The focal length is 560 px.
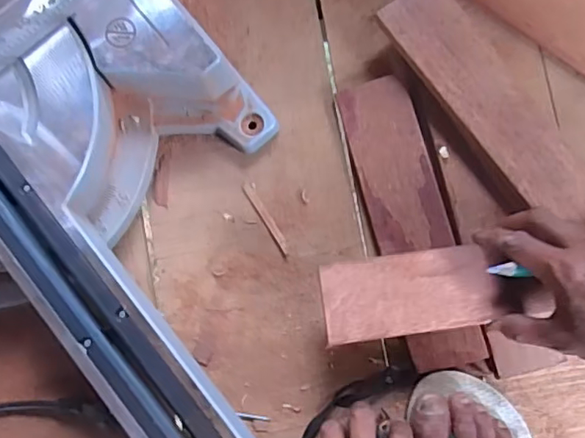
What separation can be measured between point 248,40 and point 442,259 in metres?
0.28

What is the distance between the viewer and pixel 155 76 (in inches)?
18.12

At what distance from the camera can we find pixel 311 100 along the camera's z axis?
0.53m

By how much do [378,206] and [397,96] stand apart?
0.330ft

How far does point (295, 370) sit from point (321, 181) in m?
0.17

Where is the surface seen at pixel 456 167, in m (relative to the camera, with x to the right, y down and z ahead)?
(0.147, -0.047, 0.503)

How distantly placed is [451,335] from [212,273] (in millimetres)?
220

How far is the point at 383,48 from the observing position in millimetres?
524

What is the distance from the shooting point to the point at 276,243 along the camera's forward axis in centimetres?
51.6

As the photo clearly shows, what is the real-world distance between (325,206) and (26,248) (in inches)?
10.16

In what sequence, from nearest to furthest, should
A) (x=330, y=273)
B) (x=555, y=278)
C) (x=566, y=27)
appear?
(x=555, y=278) < (x=330, y=273) < (x=566, y=27)

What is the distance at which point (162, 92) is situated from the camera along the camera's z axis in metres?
0.48

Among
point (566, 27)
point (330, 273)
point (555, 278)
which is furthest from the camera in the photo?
point (566, 27)

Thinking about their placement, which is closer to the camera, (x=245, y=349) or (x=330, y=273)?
(x=330, y=273)

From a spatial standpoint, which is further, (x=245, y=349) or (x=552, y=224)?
(x=245, y=349)

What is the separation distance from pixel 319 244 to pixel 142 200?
0.17 meters

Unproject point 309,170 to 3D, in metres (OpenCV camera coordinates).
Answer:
(0.016, -0.045, 0.525)

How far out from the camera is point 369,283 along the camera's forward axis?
44.7 centimetres

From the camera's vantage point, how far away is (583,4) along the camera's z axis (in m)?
0.48

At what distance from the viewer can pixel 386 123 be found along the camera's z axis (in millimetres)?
508

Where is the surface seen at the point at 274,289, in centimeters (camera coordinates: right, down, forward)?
(-1.7, 6.5, 51.2)

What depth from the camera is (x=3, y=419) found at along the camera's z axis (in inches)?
20.12

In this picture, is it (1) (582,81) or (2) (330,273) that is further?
(1) (582,81)
